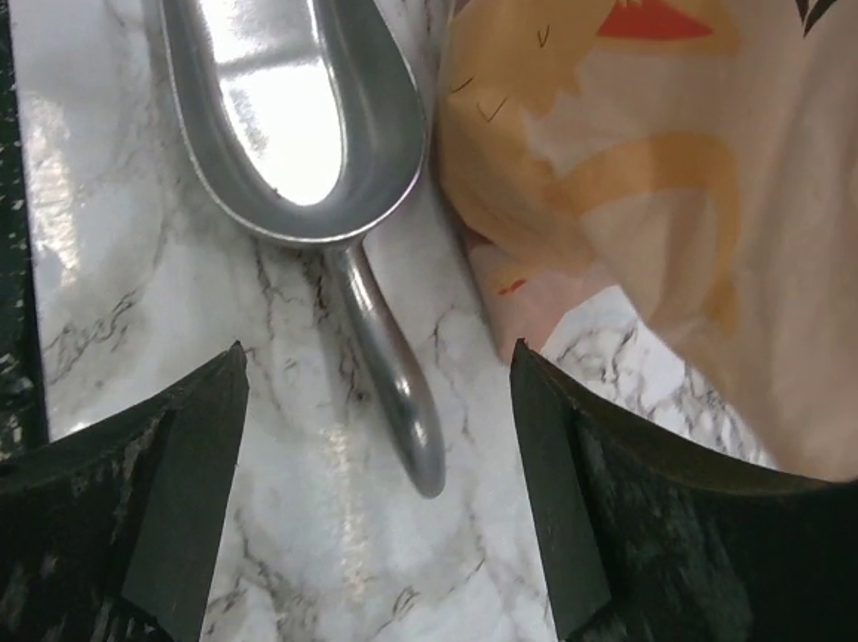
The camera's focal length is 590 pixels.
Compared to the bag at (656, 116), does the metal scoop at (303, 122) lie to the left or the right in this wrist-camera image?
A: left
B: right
A
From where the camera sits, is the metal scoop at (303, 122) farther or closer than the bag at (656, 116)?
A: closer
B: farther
B
